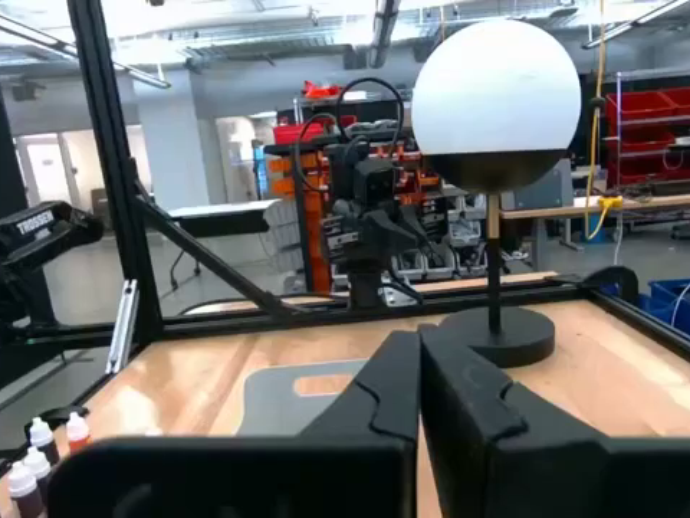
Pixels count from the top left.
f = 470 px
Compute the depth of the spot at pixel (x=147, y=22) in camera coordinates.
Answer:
about 4.47 m
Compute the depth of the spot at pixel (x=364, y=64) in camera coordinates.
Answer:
about 4.89 m
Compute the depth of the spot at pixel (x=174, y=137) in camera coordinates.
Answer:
about 5.00 m
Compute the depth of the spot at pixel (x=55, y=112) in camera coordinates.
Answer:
about 4.72 m
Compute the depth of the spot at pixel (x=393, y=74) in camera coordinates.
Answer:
about 4.87 m
